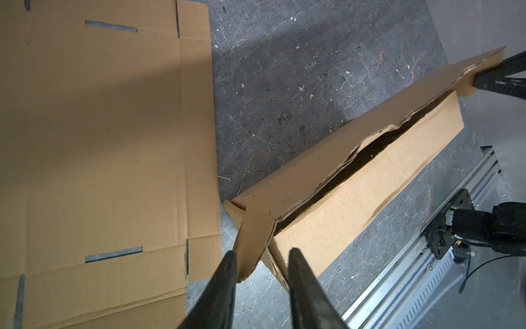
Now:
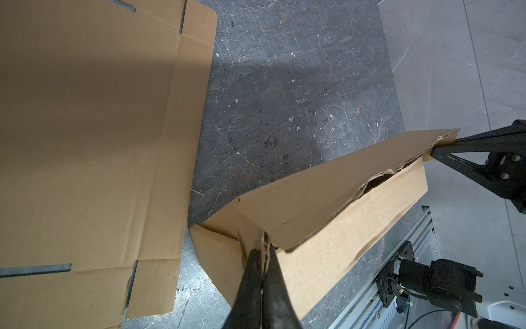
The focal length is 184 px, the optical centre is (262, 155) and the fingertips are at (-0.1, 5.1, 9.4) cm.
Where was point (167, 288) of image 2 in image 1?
[214, 258]
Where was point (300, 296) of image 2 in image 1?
[318, 256]
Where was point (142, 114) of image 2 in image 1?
[163, 121]
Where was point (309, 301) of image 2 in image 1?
[328, 258]
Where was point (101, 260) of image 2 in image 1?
[162, 242]
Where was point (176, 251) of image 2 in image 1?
[215, 228]
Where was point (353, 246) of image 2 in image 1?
[370, 204]
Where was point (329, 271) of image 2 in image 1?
[345, 231]
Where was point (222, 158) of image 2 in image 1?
[240, 143]
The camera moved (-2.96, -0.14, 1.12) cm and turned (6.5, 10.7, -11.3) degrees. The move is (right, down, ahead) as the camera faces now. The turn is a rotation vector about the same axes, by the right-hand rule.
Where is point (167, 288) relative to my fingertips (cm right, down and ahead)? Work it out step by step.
Same point in image 1: (214, 258)
Lens distortion: small, but non-square pixels can throw off triangulation
Depth ≈ 20.6 cm
Right of the camera ≈ -10.7 cm
Down from the camera ≈ 13.9 cm
Offset = (right, down, depth) - fingertips = (-10.7, 13.9, 20.6) - (-0.1, 5.1, 9.4) = (-10.6, 8.8, 11.2) cm
Between the fingers? no
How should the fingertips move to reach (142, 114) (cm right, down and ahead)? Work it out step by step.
Same point in image 1: (163, 121)
Lens distortion: small
Corrected for the turn = (163, 121) rotated by (-6.5, -10.7, 11.3) degrees = (124, 115)
Shift in x = 124 - 142 = -18 px
Pixels from centre = 124 - 262 = -138 px
Depth = (focal length * move right - pixels from centre * move ahead) / shift = (184 * (-2.96) - (-138) * 1.12) / (-18) = (-544.64 - (-154.56)) / (-18) = -390.08 / (-18) = 21.7 cm
Right of the camera ≈ -14.2 cm
Down from the camera ≈ -4.6 cm
Offset = (right, down, depth) - fingertips = (-14.2, -4.6, 21.7) - (-0.1, 5.1, 9.4) = (-14.1, -9.7, 12.3) cm
Between the fingers? no
